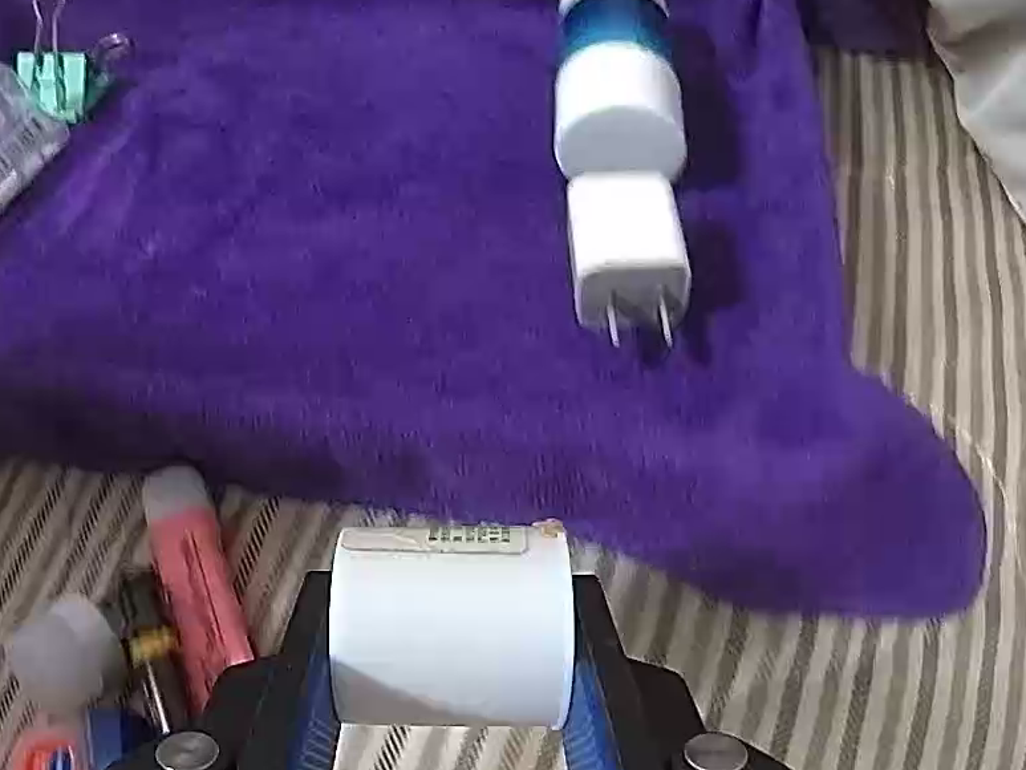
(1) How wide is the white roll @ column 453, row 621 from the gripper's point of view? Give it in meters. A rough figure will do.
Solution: 0.03 meters
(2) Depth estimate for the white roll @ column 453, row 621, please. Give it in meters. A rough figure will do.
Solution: 0.10 meters
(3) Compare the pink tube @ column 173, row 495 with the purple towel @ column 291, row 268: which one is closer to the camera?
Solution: The pink tube
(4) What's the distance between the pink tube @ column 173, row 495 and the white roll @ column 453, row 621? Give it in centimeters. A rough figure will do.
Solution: 11 centimeters
